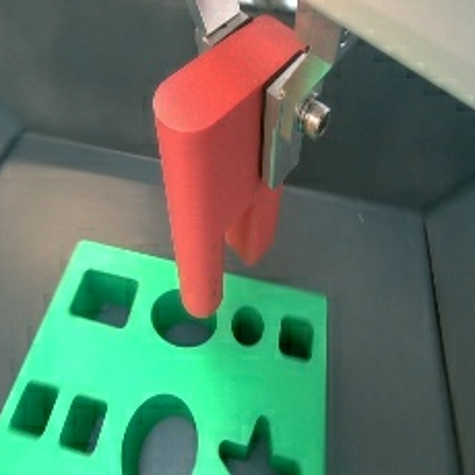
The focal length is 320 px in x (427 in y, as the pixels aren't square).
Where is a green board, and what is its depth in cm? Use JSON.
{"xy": [108, 360], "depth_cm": 25.1}
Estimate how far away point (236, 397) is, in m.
0.24
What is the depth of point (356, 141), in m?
0.36
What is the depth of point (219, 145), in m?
0.11
